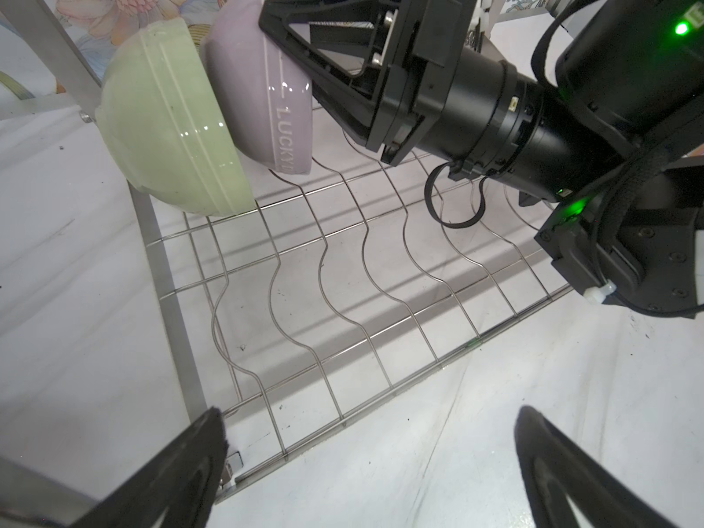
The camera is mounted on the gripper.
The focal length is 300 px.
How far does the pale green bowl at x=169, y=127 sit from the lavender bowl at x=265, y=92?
approximately 5.6 cm

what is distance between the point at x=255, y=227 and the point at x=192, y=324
approximately 9.1 cm

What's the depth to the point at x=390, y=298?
approximately 26.8 cm

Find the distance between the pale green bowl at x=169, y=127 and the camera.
approximately 16.1 cm

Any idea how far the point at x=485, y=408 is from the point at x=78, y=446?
approximately 29.3 cm

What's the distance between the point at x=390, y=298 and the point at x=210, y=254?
approximately 16.2 cm

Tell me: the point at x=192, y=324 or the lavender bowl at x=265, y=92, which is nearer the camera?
the lavender bowl at x=265, y=92

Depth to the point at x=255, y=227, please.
approximately 28.0 cm

